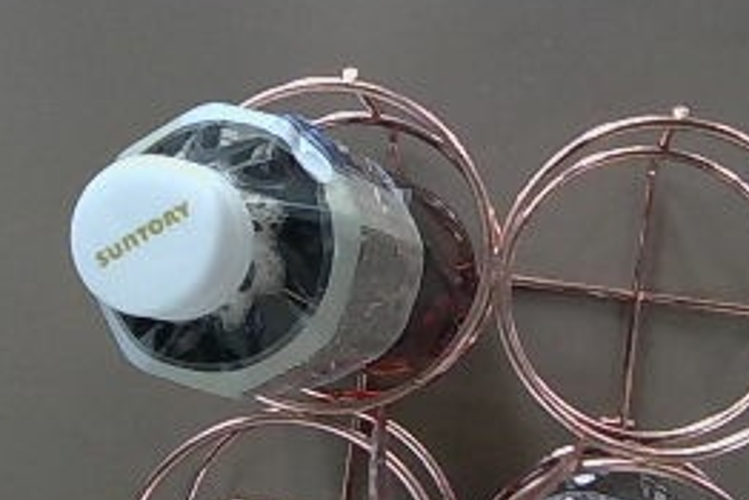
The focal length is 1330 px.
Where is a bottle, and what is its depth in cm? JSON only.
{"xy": [250, 258], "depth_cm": 26.2}
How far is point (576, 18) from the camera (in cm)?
45.7
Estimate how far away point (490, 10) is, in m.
0.46
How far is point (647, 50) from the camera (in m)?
0.45
